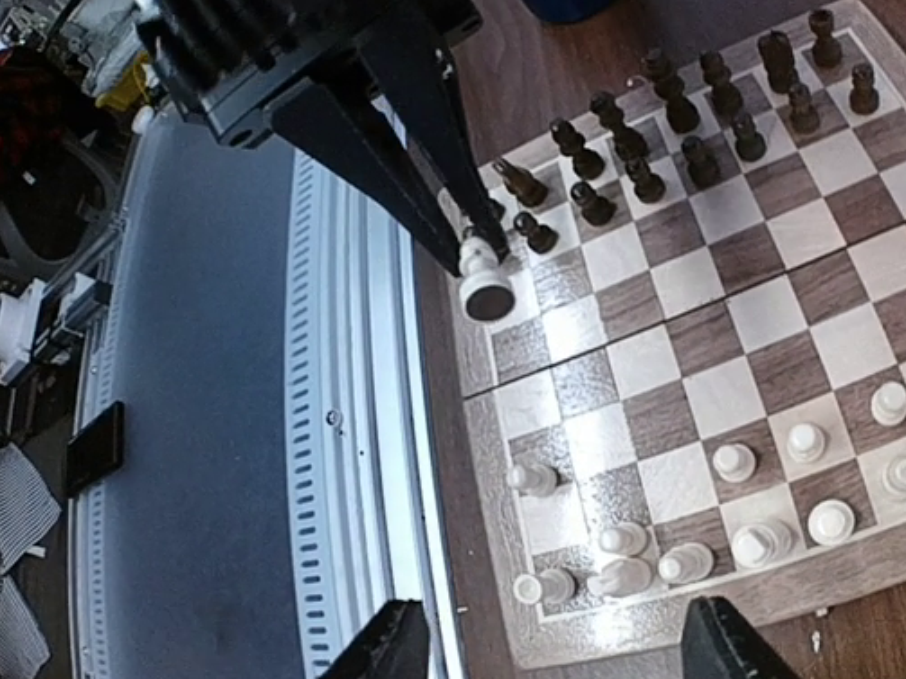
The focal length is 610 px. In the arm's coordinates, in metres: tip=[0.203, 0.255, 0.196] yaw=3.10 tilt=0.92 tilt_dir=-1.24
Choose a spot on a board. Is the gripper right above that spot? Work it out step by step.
Board: pixel (746, 308)
Spot straight below the gripper: (740, 579)
Gap right in the image ≈ 0.019 m
Gap up in the image ≈ 0.119 m
Image right, in the arm's axes = (cos(yaw), sin(yaw)) = (cos(3.10), sin(3.10)) = (-0.999, 0.042)
Image up, in the arm's axes = (-sin(yaw), cos(yaw)) = (-0.042, -0.999)
Move = gap right × image right + gap up × image up = 0.019 × (-0.999, 0.042) + 0.119 × (-0.042, -0.999) = (-0.024, -0.118) m
New position = tip + move = (0.203, 0.255) + (-0.024, -0.118) = (0.179, 0.137) m
Distance to move = √((-0.024)² + (-0.118)²) = 0.120 m
Lined up (within 0.02 m)? 0.120 ≥ 0.02, so no
